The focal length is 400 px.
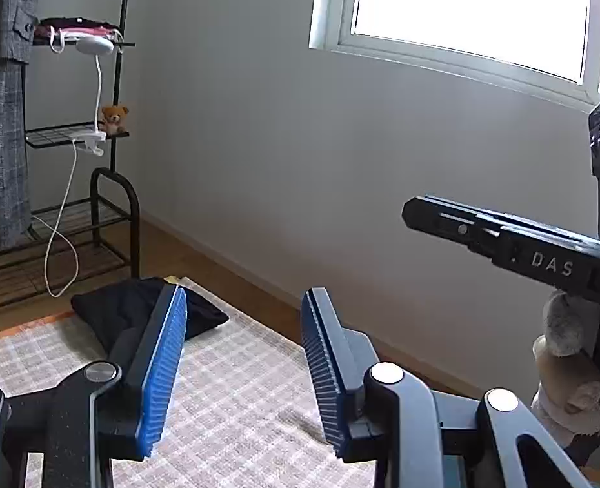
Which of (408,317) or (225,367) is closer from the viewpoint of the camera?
(225,367)

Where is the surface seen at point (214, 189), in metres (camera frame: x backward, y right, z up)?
(-1.527, -0.334, 0.213)

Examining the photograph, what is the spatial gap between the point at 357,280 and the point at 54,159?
3.941 feet

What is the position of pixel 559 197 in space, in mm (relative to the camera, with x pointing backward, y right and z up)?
(-871, 682, 97)

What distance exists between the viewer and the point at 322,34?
1.164 m

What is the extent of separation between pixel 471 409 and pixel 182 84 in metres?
1.631

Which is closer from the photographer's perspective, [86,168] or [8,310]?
[8,310]

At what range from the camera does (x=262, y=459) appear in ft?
1.730

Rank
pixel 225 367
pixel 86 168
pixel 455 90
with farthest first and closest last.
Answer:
pixel 86 168 > pixel 455 90 > pixel 225 367

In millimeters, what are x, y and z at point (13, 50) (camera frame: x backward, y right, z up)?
(-620, -614, 412)

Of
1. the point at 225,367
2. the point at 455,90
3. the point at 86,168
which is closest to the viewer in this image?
the point at 225,367

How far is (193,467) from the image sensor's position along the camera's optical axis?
19.13 inches

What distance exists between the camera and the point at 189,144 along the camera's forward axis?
1.538 meters

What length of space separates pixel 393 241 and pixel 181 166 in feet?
3.086

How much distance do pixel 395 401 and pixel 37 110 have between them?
4.914ft

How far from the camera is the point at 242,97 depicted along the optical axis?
1.336m

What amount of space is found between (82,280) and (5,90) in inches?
30.60

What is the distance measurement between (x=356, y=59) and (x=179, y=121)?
0.820 meters

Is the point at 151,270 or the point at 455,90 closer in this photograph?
the point at 455,90

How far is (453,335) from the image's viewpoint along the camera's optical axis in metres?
1.132

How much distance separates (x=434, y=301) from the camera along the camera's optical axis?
3.749 ft

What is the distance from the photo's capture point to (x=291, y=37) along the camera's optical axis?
45.80 inches

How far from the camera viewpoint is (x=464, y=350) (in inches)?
44.19
